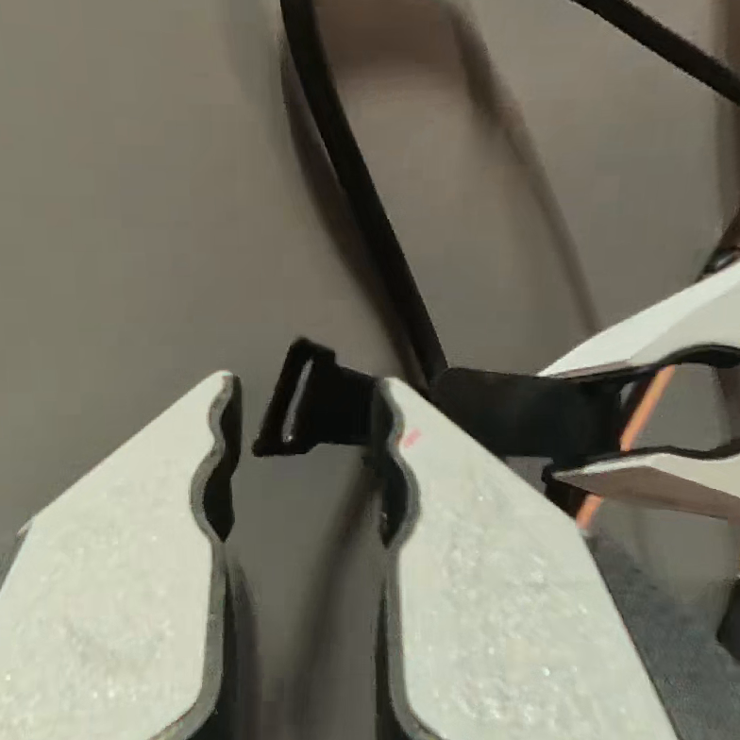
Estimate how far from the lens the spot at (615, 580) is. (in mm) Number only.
88
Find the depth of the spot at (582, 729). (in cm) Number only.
6.9
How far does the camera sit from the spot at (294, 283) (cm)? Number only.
18.7
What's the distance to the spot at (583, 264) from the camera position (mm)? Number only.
301
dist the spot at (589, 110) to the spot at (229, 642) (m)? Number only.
0.272
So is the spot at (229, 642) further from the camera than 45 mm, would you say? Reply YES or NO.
YES
